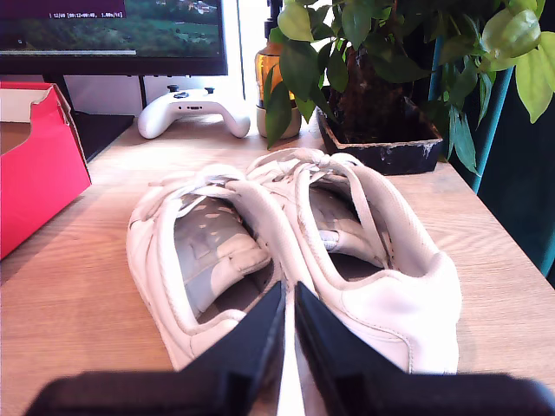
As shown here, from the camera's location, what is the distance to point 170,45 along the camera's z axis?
41.5 centimetres

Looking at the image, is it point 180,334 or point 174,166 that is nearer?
point 180,334

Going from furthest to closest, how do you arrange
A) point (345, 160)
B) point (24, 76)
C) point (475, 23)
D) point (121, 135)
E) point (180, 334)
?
point (121, 135), point (24, 76), point (475, 23), point (345, 160), point (180, 334)

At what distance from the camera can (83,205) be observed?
41.6 cm

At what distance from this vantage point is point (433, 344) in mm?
198

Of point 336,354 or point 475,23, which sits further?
point 475,23

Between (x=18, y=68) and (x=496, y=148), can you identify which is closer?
(x=18, y=68)

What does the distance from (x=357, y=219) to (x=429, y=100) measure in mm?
261

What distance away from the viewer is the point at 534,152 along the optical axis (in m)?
0.571

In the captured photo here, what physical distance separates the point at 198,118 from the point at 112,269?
1.136 ft

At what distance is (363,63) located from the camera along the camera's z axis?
439mm

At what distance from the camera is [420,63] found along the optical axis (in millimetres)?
446

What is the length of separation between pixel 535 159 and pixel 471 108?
16.9 centimetres

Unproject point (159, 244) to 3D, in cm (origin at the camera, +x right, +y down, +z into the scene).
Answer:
(-7.1, 2.1, 22.6)

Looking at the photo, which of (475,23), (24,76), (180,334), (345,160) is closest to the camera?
(180,334)

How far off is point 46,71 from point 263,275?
0.366m

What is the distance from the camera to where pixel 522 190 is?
608 mm

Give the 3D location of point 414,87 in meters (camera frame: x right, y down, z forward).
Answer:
(0.162, -0.149, 0.489)

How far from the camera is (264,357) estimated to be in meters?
0.086

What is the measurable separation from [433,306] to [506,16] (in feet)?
1.036

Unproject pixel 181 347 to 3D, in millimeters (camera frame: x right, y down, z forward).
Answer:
(-51, 71, 200)

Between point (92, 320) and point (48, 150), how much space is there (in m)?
0.168

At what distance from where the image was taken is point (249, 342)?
0.293 ft
